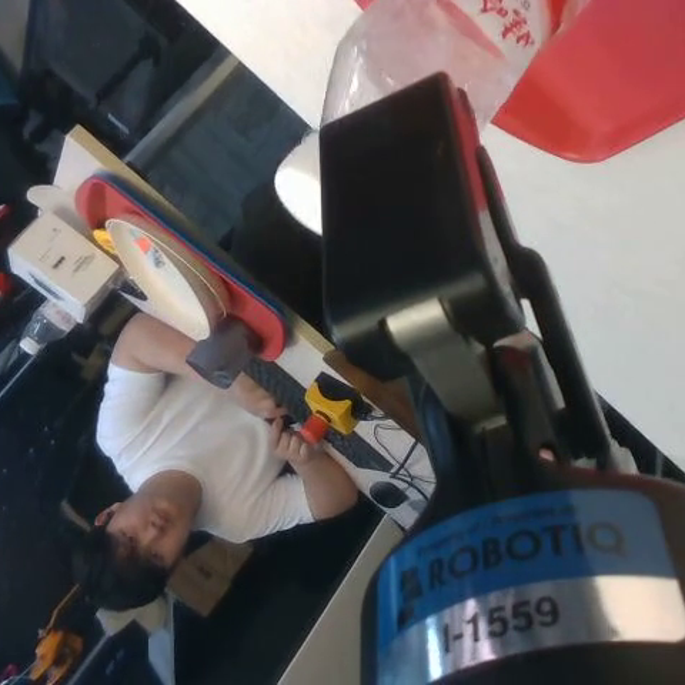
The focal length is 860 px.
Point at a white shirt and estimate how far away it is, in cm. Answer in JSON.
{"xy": [164, 421], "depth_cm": 193.0}
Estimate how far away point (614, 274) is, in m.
0.631
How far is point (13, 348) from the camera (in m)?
4.053
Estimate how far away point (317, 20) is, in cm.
59.4
